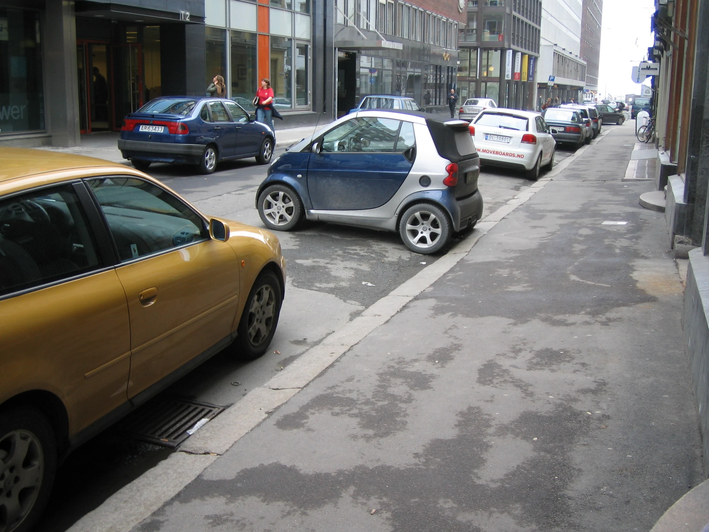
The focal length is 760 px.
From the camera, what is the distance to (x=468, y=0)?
2832 inches

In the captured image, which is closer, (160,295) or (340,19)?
(160,295)

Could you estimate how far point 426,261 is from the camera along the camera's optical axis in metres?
9.23

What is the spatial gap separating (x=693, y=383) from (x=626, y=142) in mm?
32917

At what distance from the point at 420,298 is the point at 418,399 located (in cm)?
259

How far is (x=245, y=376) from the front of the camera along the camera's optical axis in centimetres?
540

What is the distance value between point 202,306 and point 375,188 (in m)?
5.19

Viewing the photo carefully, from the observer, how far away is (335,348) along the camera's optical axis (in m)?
5.86

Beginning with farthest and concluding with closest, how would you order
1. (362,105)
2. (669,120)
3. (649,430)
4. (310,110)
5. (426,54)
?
1. (426,54)
2. (310,110)
3. (362,105)
4. (669,120)
5. (649,430)

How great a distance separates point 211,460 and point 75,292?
3.81ft

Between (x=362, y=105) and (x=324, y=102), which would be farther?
(x=324, y=102)

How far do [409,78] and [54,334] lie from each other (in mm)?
46152

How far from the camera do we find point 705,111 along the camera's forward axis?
8.05 m

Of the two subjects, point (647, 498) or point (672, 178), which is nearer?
point (647, 498)

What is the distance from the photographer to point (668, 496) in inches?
141

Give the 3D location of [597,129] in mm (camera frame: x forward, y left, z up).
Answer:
(42375, -13631, 7627)

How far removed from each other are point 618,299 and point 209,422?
13.6ft

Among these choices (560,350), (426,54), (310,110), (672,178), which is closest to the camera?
(560,350)

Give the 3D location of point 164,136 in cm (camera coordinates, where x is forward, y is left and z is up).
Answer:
(1514, 380, 260)

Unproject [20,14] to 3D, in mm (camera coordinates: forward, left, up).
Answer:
(18234, 8056, 6051)

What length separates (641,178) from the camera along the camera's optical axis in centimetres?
1764

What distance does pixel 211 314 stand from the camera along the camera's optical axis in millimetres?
4762

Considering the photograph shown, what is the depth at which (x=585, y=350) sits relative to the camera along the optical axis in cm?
564
